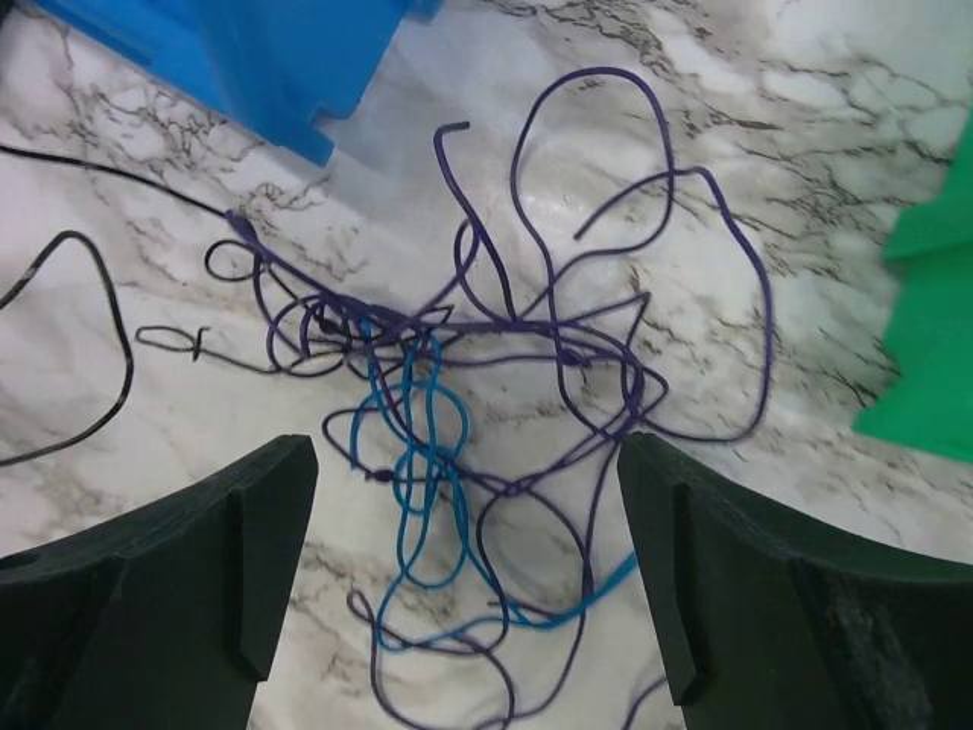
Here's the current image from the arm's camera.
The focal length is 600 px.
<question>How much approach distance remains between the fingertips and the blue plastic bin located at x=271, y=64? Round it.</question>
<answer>About 7 centimeters.</answer>
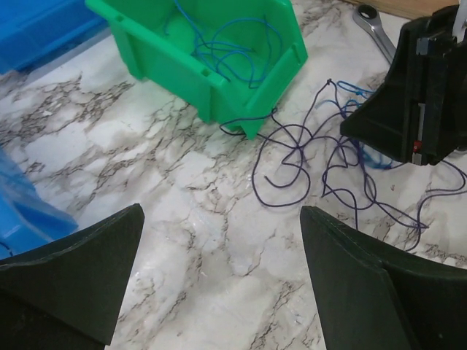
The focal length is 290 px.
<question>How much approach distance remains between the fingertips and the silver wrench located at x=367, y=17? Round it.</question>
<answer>About 32 centimeters.</answer>
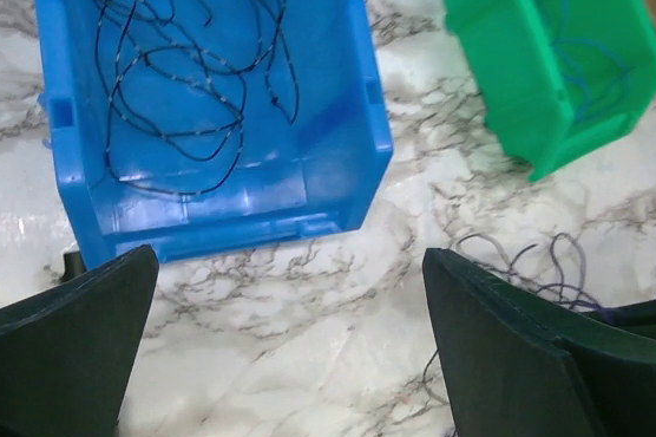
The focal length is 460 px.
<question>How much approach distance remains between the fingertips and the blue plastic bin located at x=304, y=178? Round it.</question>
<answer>About 14 centimeters.</answer>
